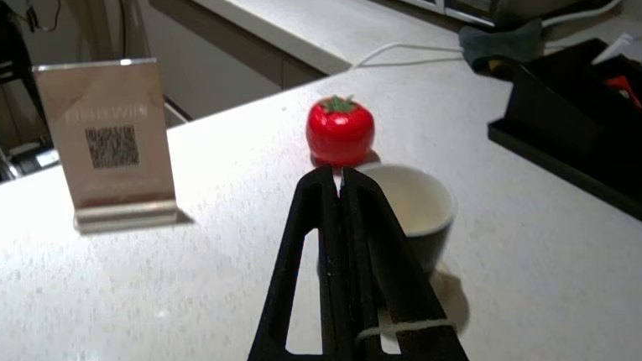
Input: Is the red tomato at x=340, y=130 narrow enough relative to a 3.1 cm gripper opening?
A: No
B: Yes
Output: A
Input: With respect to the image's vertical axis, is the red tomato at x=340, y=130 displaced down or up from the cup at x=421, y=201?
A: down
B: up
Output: B
